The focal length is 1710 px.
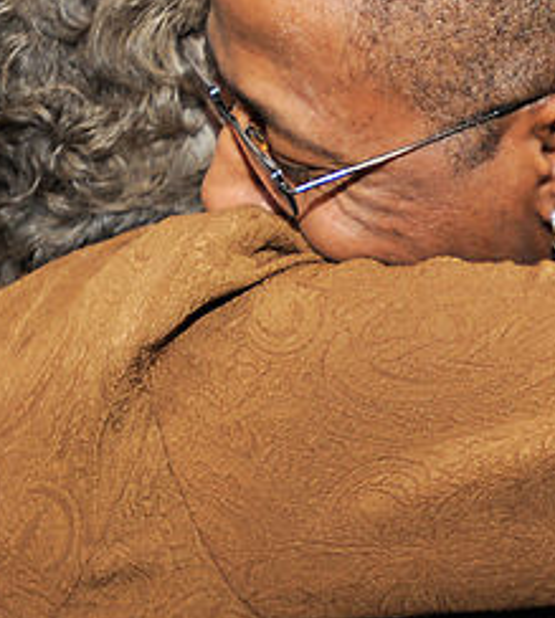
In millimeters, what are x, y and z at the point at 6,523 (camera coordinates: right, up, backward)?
(-163, -129, -1033)

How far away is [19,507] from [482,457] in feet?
0.92

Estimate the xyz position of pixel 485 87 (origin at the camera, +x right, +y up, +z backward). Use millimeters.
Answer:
(135, 144, -1117)

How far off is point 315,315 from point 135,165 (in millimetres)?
297

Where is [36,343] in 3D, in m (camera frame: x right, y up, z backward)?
(-0.15, -0.02, -1.05)

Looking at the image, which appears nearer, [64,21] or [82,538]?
[82,538]

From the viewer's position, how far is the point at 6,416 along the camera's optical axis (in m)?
1.04

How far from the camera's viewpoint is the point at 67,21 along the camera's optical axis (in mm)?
1251

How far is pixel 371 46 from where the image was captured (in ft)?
3.60

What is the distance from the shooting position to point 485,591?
994 millimetres

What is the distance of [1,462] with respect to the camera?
104 centimetres

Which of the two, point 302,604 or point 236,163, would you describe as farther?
point 236,163

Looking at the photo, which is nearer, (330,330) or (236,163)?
(330,330)

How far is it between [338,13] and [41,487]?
0.35 meters

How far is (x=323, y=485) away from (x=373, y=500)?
0.03 meters

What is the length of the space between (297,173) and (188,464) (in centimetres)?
26

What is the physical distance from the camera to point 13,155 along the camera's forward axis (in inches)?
49.8

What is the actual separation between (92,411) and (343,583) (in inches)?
7.0

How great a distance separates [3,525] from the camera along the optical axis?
1.03 meters

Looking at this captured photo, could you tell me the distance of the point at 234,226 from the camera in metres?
1.05

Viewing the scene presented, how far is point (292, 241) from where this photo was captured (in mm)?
1113
